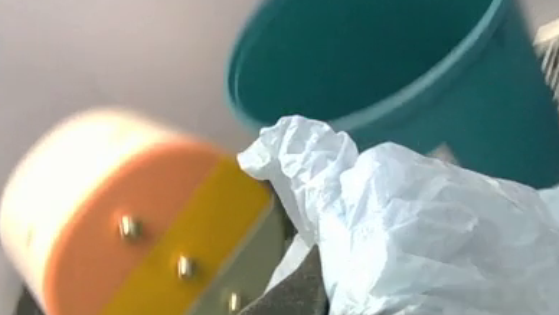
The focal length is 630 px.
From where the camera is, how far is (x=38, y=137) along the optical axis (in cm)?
90.8

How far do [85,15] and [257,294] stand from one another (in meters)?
0.38

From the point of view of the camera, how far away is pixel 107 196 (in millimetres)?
578

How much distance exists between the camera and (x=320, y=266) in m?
0.11

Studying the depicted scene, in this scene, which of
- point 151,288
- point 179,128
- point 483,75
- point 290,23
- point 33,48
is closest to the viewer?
point 483,75

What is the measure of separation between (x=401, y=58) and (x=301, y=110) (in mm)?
119

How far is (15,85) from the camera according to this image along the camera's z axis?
844 mm

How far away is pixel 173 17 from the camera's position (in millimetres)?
757

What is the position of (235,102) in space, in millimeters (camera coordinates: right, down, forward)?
(-32, -42, 495)

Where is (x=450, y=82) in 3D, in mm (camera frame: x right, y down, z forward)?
(106, -46, 376)

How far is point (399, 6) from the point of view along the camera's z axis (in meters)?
0.57

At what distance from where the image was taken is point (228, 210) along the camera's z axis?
25.45 inches

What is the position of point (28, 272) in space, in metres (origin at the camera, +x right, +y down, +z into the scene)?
(-0.223, 0.105, 0.609)

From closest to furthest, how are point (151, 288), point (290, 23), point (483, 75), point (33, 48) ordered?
point (483, 75), point (290, 23), point (151, 288), point (33, 48)

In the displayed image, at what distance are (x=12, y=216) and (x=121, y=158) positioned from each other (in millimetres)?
154

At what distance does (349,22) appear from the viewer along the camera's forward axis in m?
0.59

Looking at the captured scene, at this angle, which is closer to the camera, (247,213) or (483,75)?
(483,75)

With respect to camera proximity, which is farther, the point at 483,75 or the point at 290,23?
the point at 290,23

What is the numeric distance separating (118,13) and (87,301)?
340 mm

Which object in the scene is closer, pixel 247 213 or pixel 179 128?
pixel 247 213

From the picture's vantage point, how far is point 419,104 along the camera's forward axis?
0.38 metres

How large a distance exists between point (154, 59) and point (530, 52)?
500mm

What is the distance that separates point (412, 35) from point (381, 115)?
23.9 centimetres
